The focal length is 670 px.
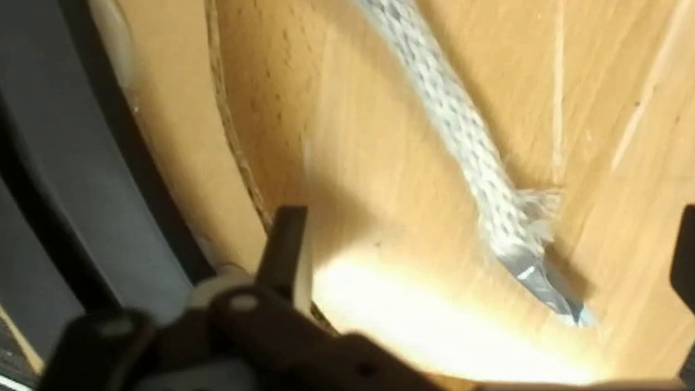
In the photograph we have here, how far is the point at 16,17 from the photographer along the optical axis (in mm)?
191

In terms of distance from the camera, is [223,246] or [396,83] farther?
[396,83]

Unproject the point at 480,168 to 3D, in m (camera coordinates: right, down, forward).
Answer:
(0.055, -0.011, 0.276)

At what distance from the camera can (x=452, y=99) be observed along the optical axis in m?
0.266

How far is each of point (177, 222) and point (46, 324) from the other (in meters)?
0.057

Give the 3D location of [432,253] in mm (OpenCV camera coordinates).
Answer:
(40, 27, 308)

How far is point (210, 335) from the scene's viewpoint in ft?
0.362

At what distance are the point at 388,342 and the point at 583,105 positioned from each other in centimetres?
14.6

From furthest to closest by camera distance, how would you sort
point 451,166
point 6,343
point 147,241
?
1. point 6,343
2. point 451,166
3. point 147,241

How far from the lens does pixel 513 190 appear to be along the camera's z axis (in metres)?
0.286

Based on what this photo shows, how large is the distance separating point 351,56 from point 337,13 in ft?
0.059

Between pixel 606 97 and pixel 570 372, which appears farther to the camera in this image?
pixel 570 372

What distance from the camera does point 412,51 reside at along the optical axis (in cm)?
26.4

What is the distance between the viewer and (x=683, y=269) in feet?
0.503

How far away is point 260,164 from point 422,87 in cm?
7.8

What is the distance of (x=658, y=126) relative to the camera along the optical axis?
276 millimetres

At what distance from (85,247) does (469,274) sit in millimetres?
170

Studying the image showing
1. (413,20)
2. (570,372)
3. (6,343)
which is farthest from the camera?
(6,343)

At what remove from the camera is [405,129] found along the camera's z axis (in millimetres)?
282

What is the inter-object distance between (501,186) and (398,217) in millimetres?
49

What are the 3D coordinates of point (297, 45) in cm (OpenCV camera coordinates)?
(-1.9, -6.0, 26.9)

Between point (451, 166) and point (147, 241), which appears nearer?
point (147, 241)

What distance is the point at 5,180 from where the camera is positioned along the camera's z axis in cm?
21.1
